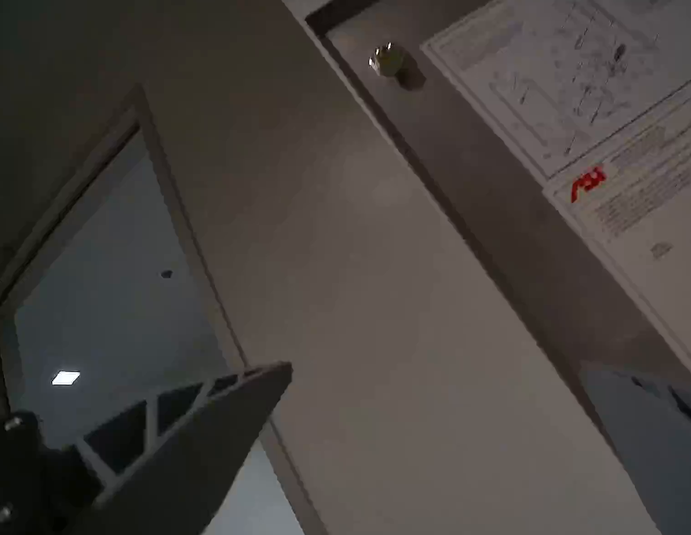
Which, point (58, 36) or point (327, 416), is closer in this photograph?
point (327, 416)

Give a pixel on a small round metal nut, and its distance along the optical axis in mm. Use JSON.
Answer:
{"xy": [386, 57], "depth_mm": 289}

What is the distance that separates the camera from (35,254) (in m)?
1.358

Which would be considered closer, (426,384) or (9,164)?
(426,384)

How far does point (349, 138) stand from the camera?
2.476ft

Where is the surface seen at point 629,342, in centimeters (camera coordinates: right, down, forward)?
(13.8, 3.9, 19.6)

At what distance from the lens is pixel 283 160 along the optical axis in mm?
826

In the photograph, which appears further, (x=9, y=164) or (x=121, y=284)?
(x=121, y=284)

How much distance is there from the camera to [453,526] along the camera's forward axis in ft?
1.833

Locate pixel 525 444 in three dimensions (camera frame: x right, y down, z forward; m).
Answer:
(0.223, 0.229, 0.531)

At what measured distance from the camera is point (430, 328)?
626 mm

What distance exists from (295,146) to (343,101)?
0.119m

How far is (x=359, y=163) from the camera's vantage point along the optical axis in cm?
73.6

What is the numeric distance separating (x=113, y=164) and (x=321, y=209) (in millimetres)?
773

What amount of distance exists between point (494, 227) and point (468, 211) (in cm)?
1.8

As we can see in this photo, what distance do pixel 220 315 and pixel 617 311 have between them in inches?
28.59

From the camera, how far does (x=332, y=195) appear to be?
0.755 meters

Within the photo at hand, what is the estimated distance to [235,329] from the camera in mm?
807
